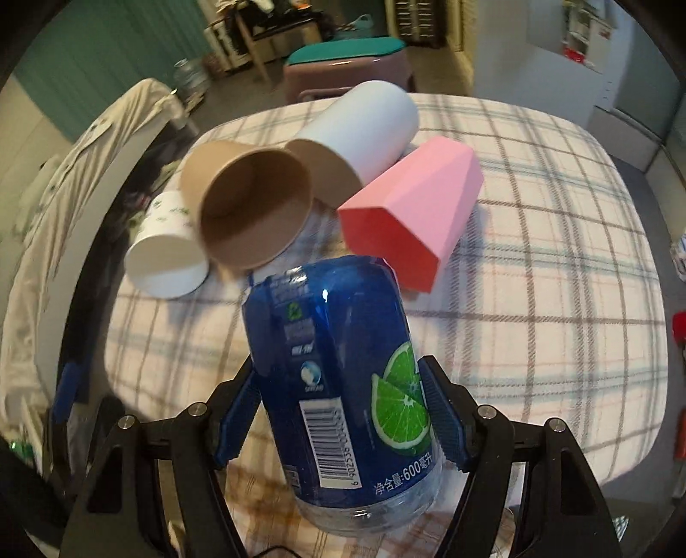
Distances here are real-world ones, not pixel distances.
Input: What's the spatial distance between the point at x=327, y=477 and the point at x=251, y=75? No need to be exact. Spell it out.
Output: Two thousand six hundred thirty-two millimetres.
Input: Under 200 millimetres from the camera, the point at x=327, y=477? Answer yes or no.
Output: Yes.
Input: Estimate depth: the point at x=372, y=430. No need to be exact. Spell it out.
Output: Seventy-five millimetres.
